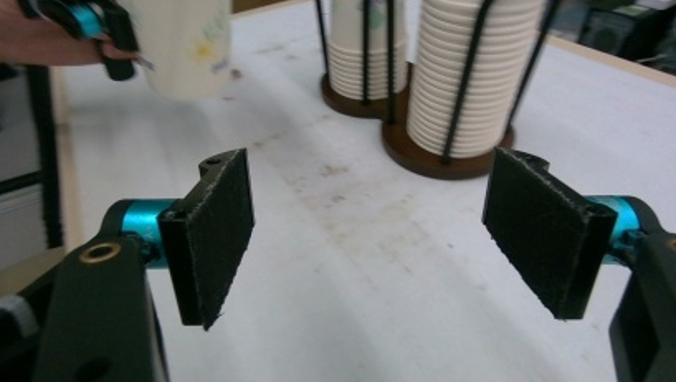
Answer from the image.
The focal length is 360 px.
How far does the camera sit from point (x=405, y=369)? 17.2 centimetres.
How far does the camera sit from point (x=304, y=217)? 24.7 centimetres.
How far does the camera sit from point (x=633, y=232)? 7.8 centimetres.
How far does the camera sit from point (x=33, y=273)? 34.5 centimetres.
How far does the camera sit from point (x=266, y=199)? 26.1 centimetres.
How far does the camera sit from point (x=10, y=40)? 26.0 centimetres.
